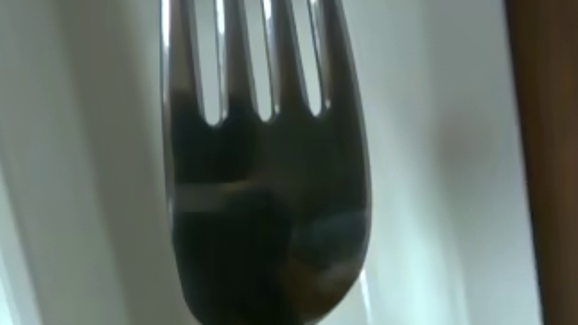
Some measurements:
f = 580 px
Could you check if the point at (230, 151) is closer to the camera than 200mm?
yes
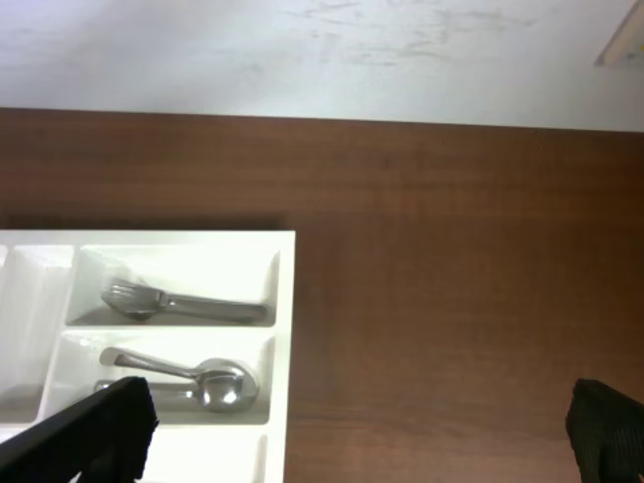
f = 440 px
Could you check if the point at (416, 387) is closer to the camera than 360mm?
no
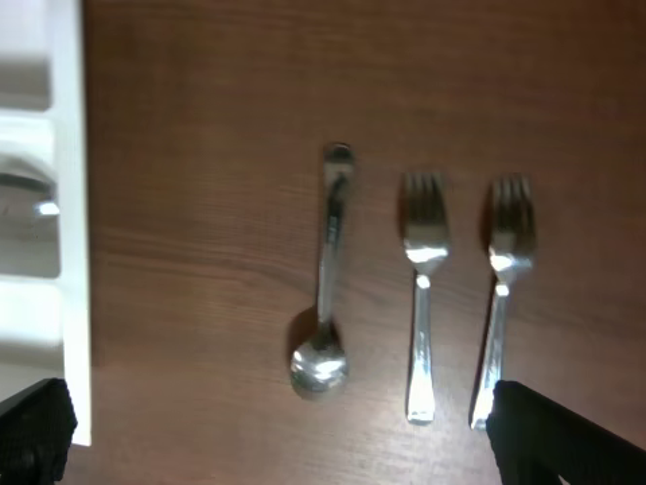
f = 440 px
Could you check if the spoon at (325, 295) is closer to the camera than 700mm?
yes
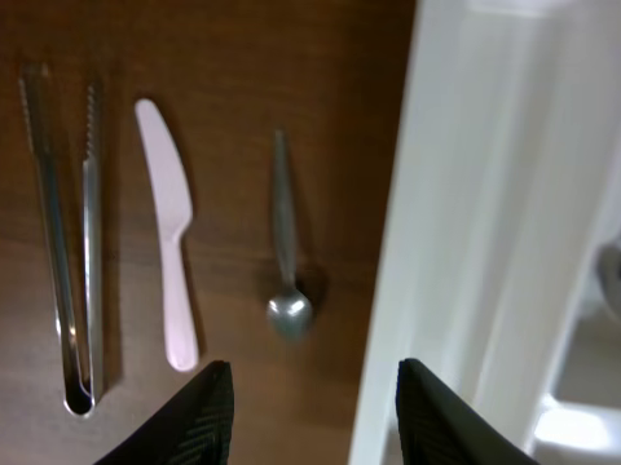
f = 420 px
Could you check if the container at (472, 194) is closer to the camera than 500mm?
yes
